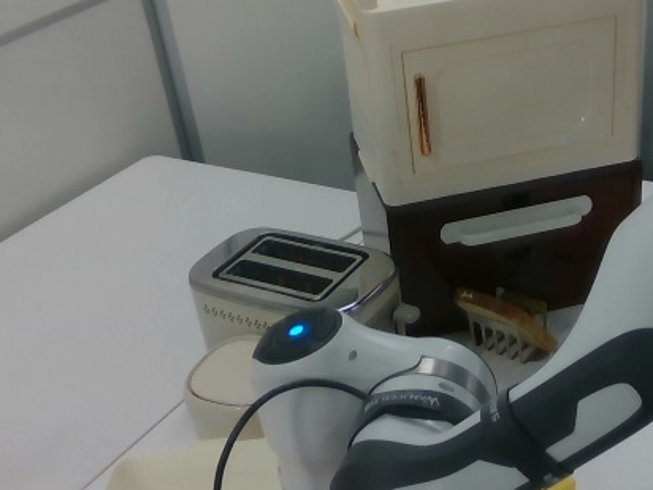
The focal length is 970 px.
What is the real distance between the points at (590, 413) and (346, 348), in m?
0.192
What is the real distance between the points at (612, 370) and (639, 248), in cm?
7.7
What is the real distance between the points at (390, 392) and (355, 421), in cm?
5.1
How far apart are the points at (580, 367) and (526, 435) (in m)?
0.054
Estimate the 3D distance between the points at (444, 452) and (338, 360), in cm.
12.0
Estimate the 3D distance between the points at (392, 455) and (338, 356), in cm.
9.7
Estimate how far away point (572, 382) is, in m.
0.564
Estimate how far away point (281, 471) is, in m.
0.743
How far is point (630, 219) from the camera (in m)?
0.608
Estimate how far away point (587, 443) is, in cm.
57.8
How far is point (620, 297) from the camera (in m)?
0.568
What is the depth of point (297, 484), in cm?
73.0
